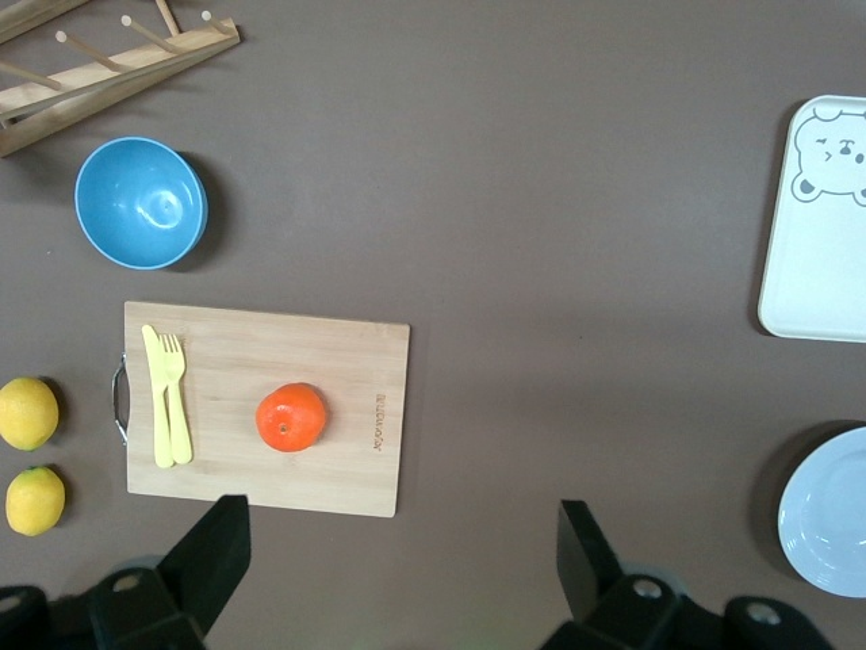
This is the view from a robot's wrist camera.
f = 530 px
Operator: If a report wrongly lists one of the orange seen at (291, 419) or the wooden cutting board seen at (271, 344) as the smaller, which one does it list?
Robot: the wooden cutting board
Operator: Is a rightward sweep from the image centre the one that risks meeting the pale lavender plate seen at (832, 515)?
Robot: yes
